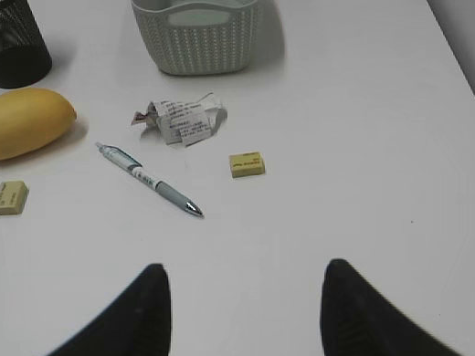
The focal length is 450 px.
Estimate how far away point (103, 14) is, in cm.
63.0
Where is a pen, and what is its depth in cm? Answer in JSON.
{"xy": [117, 155], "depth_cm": 45.5}
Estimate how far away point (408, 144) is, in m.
0.47
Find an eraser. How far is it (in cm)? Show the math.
Location: (11, 196)
Opposite edges: (5, 213), (16, 180)
Size in pixels = √((16 - 5)² + (213 - 180)²) = 35 px
True size ≈ 3.4 cm
Distance = focal length · true size / size in pixels = 450 · 3.4 / 35 = 43.7 cm
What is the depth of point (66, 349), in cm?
7.9
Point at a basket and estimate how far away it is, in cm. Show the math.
Location: (190, 36)
Opposite edges: (142, 37), (256, 37)
Size in pixels = 256 - 142 = 114 px
True size ≈ 12.7 cm
Distance = focal length · true size / size in pixels = 450 · 12.7 / 114 = 50.1 cm
